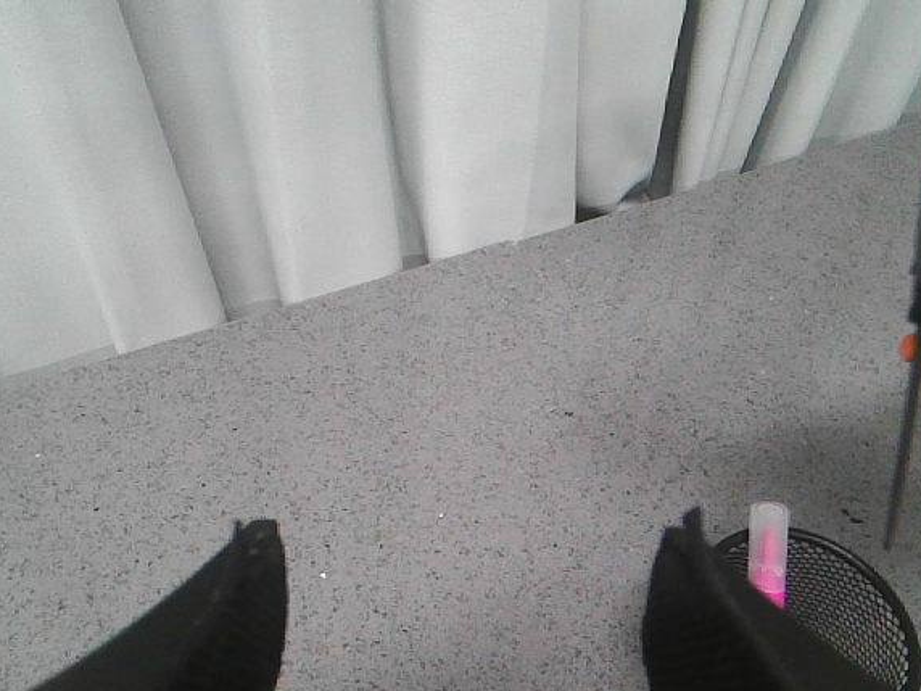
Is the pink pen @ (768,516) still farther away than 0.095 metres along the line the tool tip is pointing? yes
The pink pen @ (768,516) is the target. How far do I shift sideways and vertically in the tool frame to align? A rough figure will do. 13 centimetres right, 11 centimetres down
